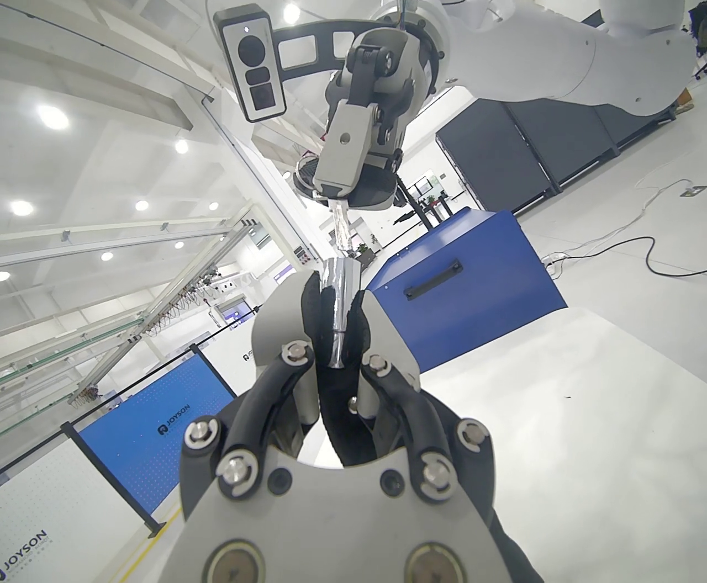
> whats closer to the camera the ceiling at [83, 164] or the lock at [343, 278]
lock
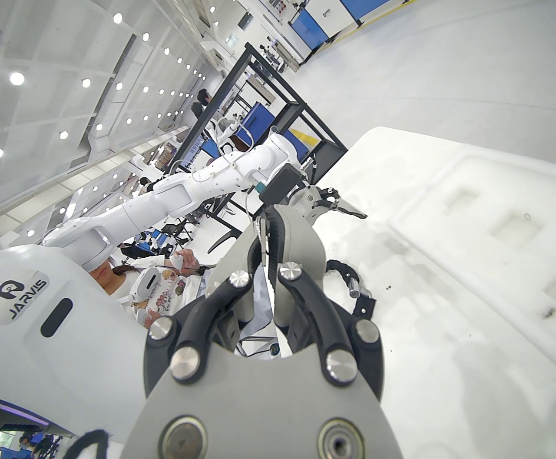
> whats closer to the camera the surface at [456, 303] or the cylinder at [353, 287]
surface at [456, 303]
